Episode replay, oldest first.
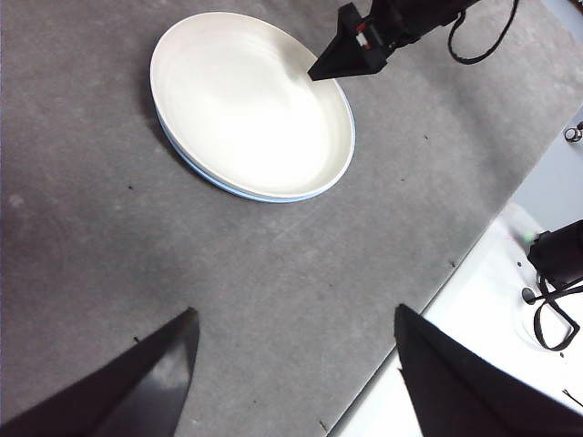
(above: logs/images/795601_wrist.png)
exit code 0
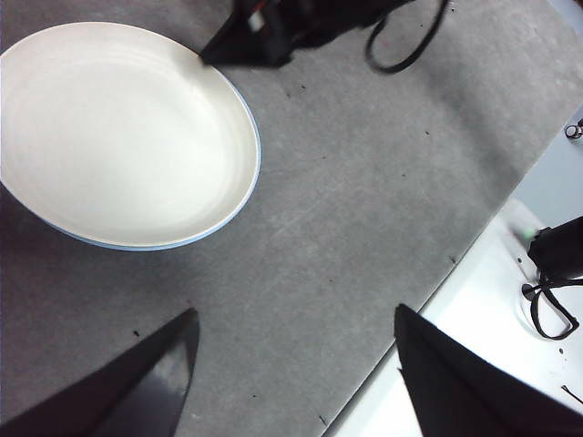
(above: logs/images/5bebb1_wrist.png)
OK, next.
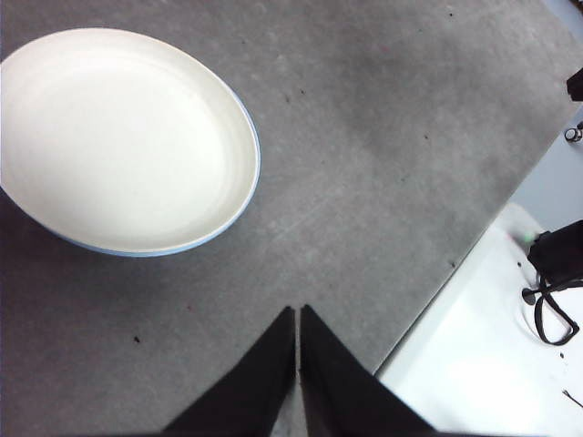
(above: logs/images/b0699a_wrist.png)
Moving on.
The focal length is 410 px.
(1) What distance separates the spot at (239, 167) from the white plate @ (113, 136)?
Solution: roughly 4.1in
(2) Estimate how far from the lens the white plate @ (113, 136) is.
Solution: roughly 13.3in
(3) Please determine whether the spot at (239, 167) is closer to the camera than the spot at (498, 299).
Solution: yes
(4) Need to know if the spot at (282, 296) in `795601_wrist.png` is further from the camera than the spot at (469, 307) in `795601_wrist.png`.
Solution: no
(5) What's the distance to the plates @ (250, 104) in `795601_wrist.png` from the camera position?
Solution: roughly 16.5in
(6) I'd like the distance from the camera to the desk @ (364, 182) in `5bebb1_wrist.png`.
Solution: roughly 17.3in
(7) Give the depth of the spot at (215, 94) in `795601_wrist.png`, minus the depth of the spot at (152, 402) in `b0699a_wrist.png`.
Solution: 4.5in
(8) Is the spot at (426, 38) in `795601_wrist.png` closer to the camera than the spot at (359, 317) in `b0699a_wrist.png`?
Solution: no
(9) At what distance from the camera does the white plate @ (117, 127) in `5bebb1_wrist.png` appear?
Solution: roughly 12.8in
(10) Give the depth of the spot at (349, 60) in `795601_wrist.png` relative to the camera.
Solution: roughly 16.1in
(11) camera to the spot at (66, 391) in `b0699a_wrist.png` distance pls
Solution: roughly 10.8in
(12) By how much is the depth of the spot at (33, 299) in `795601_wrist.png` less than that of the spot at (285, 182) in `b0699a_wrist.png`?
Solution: 4.6in
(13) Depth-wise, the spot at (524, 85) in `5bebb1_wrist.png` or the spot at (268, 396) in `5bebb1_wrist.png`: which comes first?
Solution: the spot at (268, 396) in `5bebb1_wrist.png`
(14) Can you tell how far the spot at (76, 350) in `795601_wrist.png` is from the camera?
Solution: roughly 11.2in
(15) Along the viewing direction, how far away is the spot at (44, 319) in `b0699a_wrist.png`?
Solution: roughly 11.2in
